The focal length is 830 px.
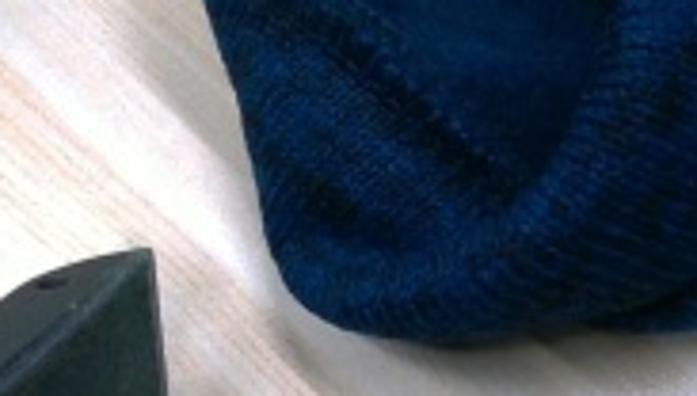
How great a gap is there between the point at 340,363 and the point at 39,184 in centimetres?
5.0

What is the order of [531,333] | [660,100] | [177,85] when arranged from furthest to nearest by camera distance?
[177,85]
[531,333]
[660,100]

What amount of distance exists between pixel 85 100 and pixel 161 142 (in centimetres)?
1.4

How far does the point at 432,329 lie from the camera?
0.083m

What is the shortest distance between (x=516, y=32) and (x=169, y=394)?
0.060m

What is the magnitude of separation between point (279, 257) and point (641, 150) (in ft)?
0.131

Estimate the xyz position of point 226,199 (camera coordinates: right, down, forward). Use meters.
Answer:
(-0.016, 0.000, 0.117)

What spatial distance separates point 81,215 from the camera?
11.9 cm

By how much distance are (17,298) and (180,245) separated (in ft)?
0.119

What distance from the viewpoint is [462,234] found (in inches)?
3.19

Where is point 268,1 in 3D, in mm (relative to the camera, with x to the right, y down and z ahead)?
(-8, -21, 91)

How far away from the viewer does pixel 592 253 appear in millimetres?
74

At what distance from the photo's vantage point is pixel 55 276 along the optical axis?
8.4 centimetres

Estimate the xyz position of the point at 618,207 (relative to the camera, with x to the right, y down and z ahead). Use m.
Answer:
(0.025, 0.001, 0.072)

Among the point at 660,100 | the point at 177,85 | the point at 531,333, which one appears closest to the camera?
the point at 660,100

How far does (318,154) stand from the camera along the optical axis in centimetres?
8.8

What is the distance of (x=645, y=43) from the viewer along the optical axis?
7.1 cm

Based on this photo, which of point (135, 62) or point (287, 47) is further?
point (135, 62)

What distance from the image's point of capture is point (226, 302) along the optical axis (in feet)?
0.361

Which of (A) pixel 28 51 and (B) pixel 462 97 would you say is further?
(A) pixel 28 51

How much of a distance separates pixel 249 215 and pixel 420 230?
0.120 ft

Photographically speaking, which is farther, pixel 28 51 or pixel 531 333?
pixel 28 51

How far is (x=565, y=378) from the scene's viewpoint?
0.099 meters
